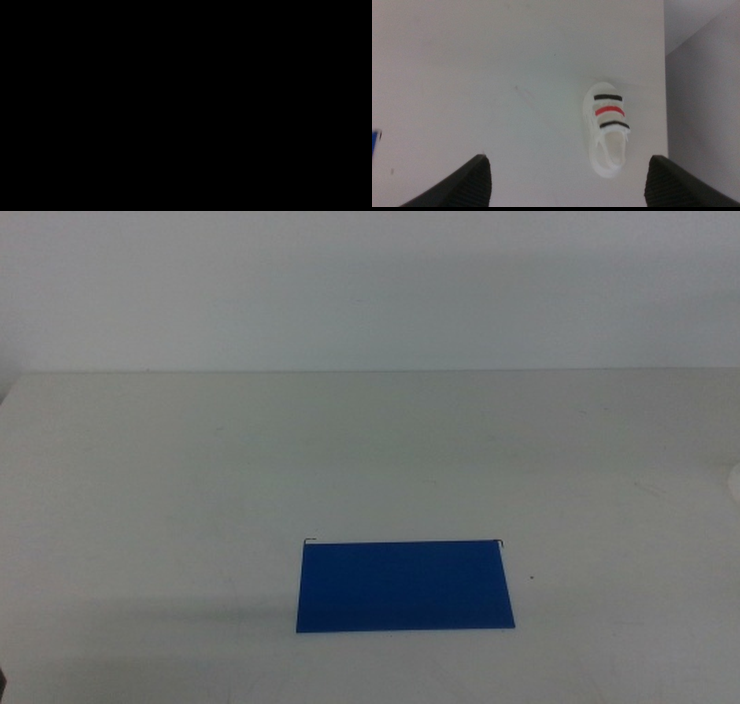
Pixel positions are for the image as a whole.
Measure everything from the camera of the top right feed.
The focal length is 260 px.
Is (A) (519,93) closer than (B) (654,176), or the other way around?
(B) (654,176)

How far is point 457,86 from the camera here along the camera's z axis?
377 mm

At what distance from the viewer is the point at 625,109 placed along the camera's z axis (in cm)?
40.1

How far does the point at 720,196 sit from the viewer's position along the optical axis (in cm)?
8.2

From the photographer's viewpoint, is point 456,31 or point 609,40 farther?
point 609,40

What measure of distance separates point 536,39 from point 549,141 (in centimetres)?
16.3

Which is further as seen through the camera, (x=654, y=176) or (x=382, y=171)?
(x=382, y=171)

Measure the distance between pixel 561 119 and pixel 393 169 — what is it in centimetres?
23.2

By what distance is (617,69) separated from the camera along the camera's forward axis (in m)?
0.416

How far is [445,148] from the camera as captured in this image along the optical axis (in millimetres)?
354

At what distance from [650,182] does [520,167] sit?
0.874 ft

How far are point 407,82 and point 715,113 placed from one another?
0.545 metres

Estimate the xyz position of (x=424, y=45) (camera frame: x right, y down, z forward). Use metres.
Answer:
(-0.195, -0.085, 0.388)

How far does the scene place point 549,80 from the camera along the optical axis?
1.304 ft

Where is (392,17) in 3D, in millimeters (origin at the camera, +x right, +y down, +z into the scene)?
(-247, -129, 394)

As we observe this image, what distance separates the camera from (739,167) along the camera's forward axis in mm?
452

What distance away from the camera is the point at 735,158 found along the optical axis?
1.511 feet
